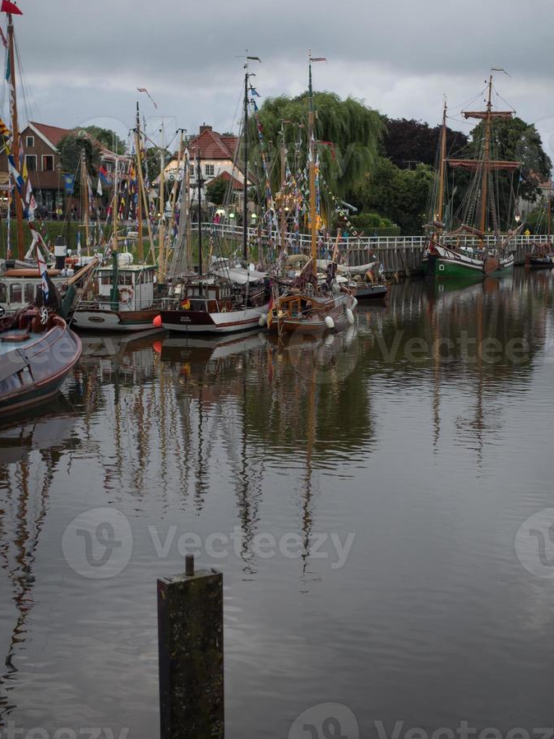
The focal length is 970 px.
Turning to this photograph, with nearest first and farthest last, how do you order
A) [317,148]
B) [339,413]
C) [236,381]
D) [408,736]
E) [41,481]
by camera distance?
[408,736], [41,481], [339,413], [236,381], [317,148]

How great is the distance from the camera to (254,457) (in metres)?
22.2

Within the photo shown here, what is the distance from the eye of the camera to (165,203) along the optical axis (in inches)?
2480

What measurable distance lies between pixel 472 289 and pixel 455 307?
1476 centimetres

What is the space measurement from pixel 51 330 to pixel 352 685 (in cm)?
2011

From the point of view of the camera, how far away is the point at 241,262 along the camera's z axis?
5065cm

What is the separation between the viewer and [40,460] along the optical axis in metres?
21.9

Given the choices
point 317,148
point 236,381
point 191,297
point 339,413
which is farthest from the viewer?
point 317,148

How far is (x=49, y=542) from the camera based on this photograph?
16.6m

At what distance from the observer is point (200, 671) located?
9.50m

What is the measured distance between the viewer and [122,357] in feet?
122

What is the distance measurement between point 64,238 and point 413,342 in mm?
33629

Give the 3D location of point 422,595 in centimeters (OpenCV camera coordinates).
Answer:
(216, 337, 1442)

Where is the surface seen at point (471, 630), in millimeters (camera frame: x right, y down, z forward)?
(2683, 3596, 13343)

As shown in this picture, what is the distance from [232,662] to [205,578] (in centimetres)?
358

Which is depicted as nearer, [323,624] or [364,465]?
[323,624]

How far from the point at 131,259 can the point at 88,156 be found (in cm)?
2875

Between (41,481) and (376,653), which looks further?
(41,481)

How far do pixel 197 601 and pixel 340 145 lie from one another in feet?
224

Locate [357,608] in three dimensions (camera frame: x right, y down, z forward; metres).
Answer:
(1.17, 3.46, 14.00)

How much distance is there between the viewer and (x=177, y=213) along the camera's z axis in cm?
4656

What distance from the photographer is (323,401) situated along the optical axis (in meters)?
28.6

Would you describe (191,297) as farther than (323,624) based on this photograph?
Yes
